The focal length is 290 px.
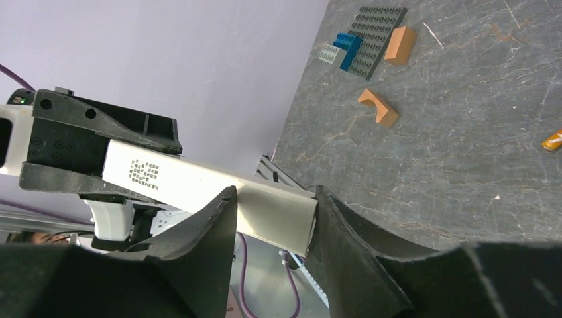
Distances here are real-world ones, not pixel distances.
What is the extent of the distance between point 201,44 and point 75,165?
53.3 centimetres

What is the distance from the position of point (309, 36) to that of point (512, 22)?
515 mm

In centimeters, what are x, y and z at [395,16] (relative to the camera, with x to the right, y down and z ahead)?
(19.7, -24.3, 48.1)

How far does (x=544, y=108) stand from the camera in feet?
0.901

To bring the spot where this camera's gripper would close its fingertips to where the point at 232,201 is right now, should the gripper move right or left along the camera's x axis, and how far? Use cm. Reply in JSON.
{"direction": "left", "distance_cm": 1.9}

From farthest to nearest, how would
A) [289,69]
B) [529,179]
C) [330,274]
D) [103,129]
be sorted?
[289,69] → [529,179] → [103,129] → [330,274]

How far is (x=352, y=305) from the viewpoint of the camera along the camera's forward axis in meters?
0.073

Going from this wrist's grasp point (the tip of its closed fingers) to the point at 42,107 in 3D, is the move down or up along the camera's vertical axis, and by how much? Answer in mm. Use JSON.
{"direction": "up", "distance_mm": 56}

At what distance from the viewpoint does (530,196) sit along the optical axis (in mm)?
267

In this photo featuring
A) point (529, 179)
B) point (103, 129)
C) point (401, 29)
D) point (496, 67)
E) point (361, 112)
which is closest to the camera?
point (103, 129)

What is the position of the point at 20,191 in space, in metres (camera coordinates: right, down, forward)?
(-0.587, 0.072, 0.644)

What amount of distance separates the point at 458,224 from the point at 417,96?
7.39 inches

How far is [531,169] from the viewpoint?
10.68 inches

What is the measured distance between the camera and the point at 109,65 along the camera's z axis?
0.628 meters

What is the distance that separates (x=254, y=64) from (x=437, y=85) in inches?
18.67

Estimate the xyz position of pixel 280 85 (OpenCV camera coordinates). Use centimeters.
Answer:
(0.3, -20.3, 78.1)

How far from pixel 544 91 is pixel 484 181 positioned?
0.335 ft

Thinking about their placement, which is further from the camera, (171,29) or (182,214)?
(171,29)

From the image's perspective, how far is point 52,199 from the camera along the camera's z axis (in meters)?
0.671

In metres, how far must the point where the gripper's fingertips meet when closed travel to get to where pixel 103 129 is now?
0.146

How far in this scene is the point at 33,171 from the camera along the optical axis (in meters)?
0.213

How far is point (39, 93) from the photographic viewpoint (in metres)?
0.209

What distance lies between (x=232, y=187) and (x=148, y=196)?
0.069 metres

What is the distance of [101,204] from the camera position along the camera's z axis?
415mm

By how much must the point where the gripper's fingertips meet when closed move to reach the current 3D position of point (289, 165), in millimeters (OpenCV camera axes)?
(25, -2, 537)

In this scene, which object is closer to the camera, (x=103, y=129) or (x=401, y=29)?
(x=103, y=129)

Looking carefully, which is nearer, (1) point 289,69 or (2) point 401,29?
(2) point 401,29
